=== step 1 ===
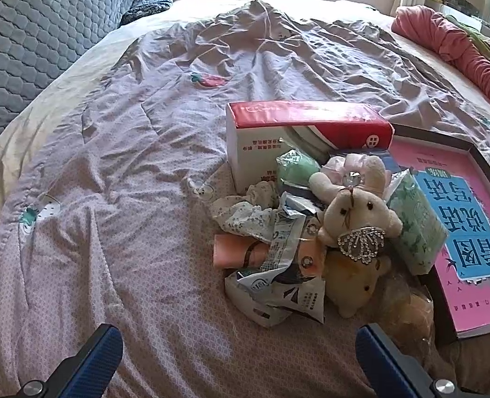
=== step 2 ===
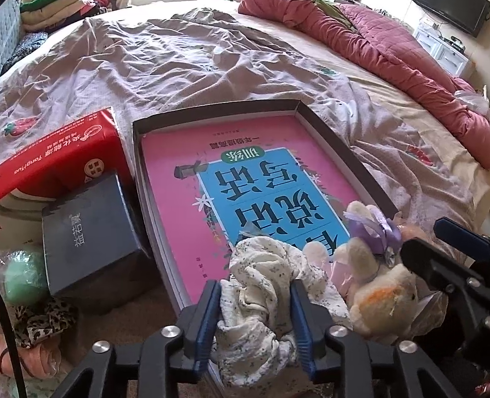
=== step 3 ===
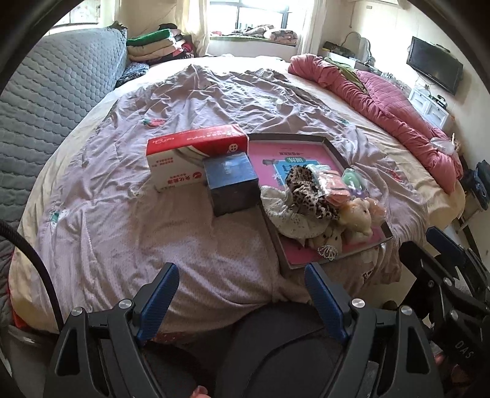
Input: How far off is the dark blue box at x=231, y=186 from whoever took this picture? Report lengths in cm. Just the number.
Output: 27
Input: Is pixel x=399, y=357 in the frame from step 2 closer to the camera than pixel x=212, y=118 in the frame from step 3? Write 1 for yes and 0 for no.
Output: 1
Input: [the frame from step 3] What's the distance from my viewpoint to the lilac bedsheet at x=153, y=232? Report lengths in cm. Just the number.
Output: 27
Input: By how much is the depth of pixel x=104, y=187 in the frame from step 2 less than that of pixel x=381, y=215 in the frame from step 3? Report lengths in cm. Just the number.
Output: 10
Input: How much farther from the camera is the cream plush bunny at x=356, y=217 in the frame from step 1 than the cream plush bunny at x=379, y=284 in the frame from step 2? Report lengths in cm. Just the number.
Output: 6
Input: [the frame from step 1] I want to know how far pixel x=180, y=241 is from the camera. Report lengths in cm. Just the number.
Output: 26
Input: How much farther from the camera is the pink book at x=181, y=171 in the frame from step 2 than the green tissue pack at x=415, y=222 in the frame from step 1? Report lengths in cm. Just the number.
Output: 3
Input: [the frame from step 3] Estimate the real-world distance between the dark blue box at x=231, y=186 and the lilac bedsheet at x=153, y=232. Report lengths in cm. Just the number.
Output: 14
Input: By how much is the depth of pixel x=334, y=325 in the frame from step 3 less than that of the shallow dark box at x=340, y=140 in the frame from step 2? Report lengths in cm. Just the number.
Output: 20
